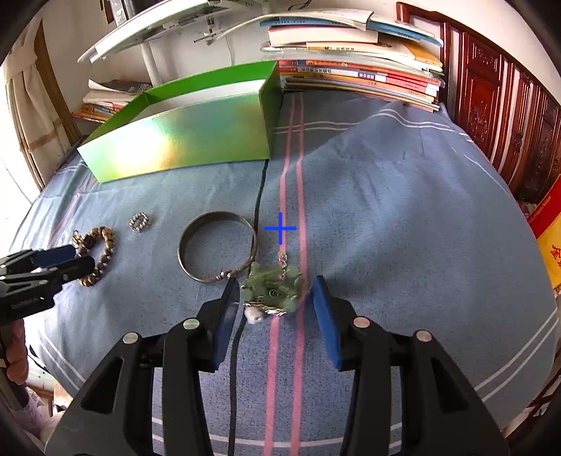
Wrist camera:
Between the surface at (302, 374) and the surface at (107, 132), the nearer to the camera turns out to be the surface at (302, 374).
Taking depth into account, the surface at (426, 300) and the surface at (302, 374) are 90 mm apart.
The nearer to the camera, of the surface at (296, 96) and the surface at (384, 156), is the surface at (384, 156).
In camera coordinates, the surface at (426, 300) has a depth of 110 mm.
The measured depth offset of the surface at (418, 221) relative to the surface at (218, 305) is 58 mm.
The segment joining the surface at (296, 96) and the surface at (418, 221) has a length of 283 mm.
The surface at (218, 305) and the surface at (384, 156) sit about 204 mm from each other.
